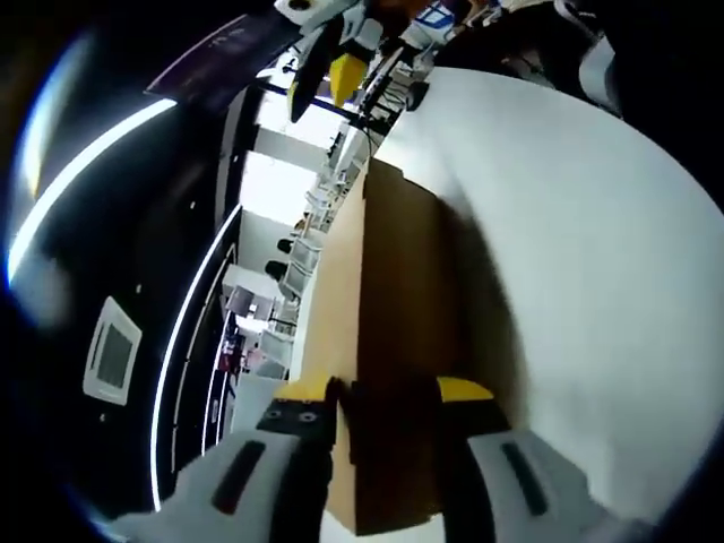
Question: I'd like the distance from the camera to the surface at (431, 131). Report lengths in metres. No need to be exact.
Answer: That's 0.34 metres.

Question: I'd like the distance from the camera to the surface at (352, 475). Report lengths in metres. No need to be exact.
Answer: That's 0.09 metres.

Question: I'd like the distance from the camera to the surface at (543, 259). Report lengths in metres. No need to be exact.
Answer: That's 0.13 metres.

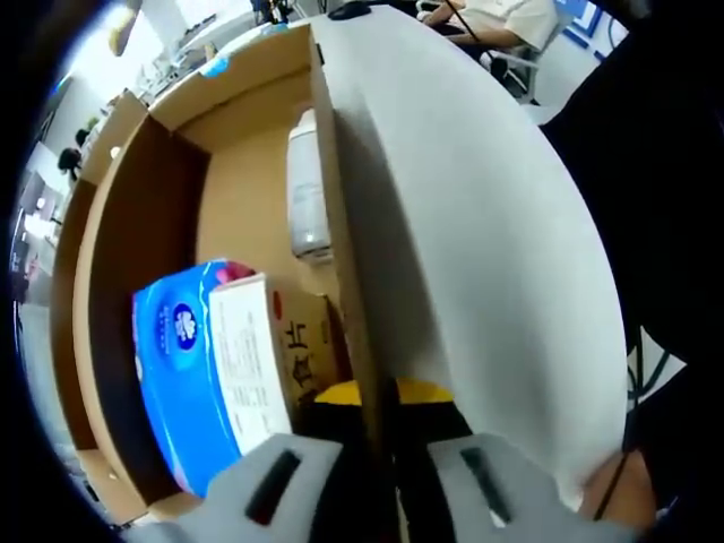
Question: I'd like the distance from the camera to the surface at (417, 299). Report lengths in metres. No need to be exact.
Answer: That's 0.14 metres.

Question: I'd like the distance from the camera to the surface at (256, 386). Report lengths in metres. No need to be exact.
Answer: That's 0.07 metres.

Question: I'd like the distance from the camera to the surface at (520, 249). Report lengths in metres. No need to be exact.
Answer: That's 0.14 metres.

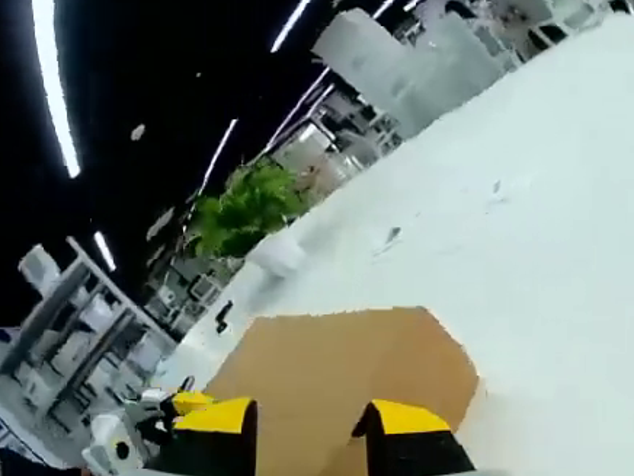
Question: I'd like the distance from the camera to the surface at (384, 274). Report lengths in metres. No need to be exact.
Answer: That's 0.34 metres.

Question: I'd like the distance from the camera to the surface at (471, 300). Report lengths in metres. No need to be exact.
Answer: That's 0.20 metres.

Question: I'd like the distance from the camera to the surface at (505, 348). Report lengths in metres. No need to be exact.
Answer: That's 0.15 metres.

